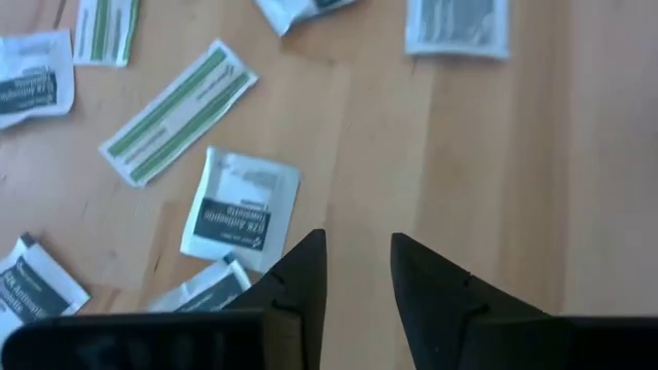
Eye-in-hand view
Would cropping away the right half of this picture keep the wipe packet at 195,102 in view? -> yes
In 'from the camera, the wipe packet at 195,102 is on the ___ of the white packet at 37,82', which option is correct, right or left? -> right
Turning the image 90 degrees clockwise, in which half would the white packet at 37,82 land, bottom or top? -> top
